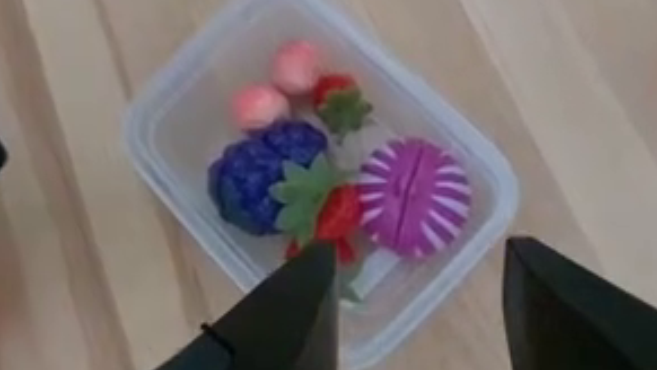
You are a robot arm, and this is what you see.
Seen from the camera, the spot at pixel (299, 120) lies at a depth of 375 millimeters.
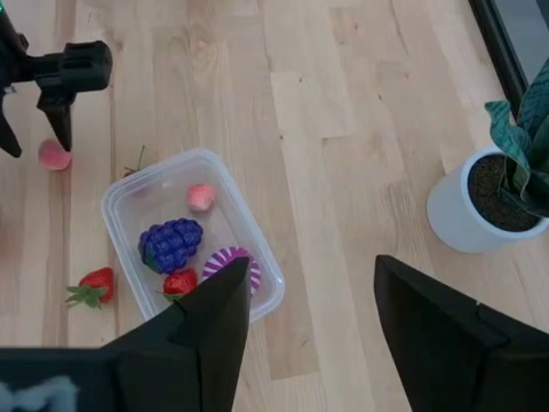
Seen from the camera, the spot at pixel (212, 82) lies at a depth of 450 millimeters.
